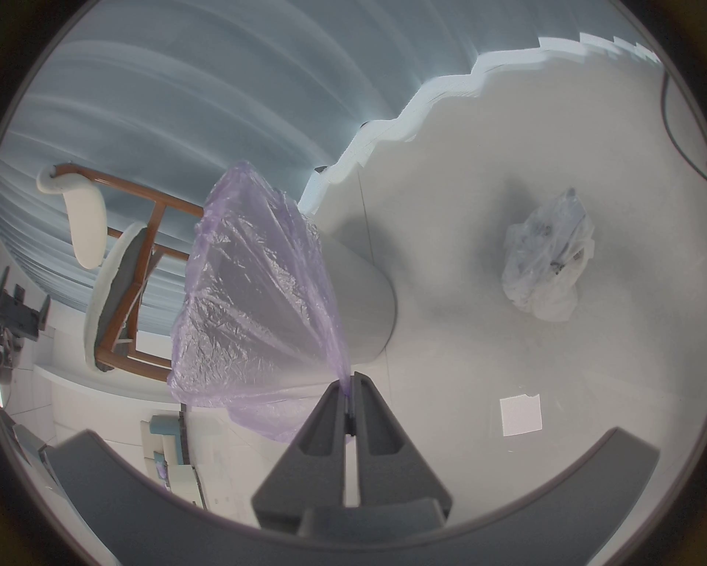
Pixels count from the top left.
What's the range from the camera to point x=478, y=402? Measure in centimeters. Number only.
16.7
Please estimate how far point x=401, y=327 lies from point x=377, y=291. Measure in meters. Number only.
0.065
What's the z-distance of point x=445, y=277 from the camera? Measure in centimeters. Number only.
23.7
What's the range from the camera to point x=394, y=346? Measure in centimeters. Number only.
25.8
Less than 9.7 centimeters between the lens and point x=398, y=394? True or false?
false
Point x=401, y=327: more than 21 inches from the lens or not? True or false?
false
